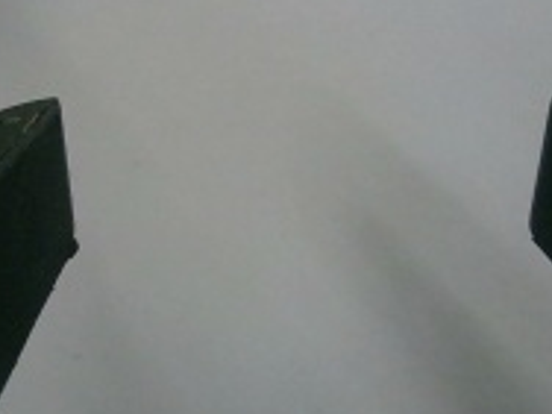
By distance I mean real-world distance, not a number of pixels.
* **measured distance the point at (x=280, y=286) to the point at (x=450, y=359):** 1.8 inches
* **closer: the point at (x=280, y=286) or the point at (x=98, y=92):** the point at (x=280, y=286)
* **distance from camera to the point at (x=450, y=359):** 5.9 inches
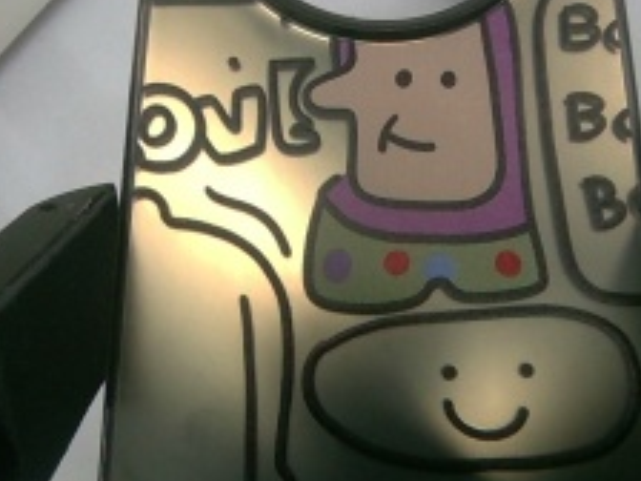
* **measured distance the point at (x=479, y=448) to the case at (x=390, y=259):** 1.0 inches
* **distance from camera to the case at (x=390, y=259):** 3.1 inches
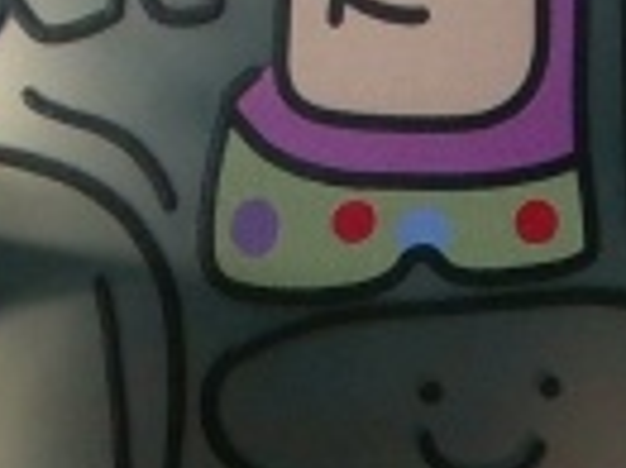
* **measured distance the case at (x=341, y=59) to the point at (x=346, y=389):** 1.3 inches
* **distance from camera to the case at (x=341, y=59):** 3.9 inches
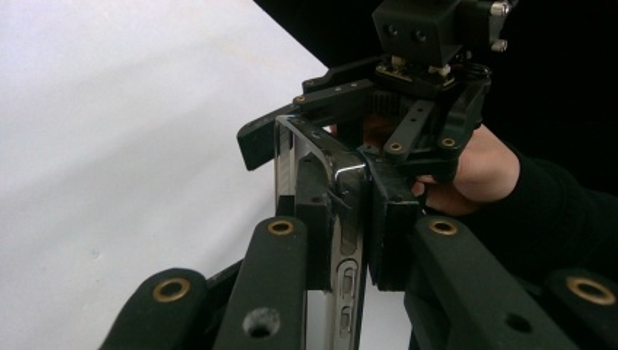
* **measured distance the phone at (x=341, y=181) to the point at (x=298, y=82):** 14.1 inches
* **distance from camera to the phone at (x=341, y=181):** 3.5 inches
